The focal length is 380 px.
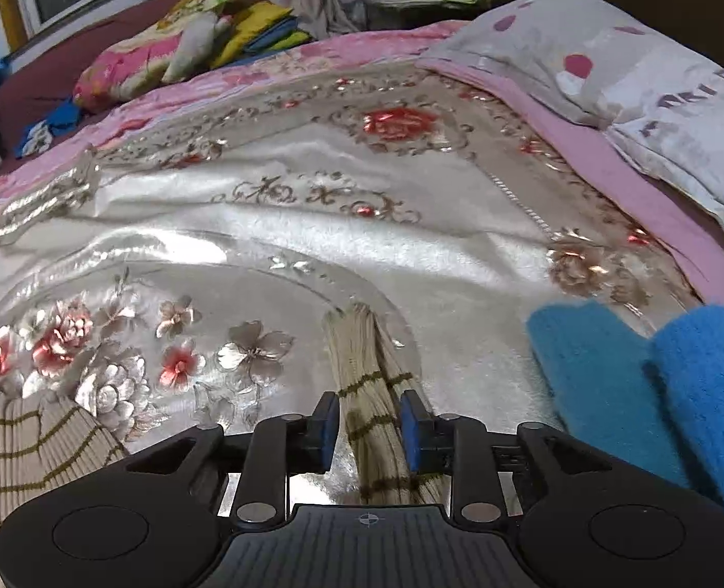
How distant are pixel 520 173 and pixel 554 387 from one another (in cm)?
26.1

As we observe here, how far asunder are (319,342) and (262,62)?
0.824m

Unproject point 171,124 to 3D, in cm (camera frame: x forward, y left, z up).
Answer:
(54.5, 32.1, 28.8)

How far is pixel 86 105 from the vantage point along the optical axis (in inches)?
44.71

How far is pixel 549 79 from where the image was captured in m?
0.383

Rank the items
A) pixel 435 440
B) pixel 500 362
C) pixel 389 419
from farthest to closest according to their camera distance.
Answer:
pixel 500 362
pixel 389 419
pixel 435 440

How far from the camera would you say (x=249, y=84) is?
2.069 ft

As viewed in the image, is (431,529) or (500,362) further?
(500,362)

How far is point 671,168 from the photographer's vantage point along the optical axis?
0.247 meters

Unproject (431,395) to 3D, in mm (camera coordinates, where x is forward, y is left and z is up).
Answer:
(206, -39, -56)

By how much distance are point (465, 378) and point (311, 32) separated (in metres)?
1.610

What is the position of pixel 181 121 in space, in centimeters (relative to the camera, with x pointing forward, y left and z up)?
(54.4, 30.1, 28.9)

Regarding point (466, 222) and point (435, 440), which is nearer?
point (435, 440)

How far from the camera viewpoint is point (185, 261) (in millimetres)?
311

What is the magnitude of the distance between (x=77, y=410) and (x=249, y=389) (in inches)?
5.37

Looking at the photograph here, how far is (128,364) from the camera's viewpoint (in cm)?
24.5

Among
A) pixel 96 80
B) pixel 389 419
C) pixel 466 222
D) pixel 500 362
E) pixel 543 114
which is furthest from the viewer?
pixel 96 80

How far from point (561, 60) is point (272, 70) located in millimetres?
579

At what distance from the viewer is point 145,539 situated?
4.4 cm

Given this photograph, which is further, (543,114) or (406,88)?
(406,88)

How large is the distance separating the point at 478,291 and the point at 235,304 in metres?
0.175

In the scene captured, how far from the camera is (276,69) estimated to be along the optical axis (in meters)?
0.704

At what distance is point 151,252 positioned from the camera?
1.054ft
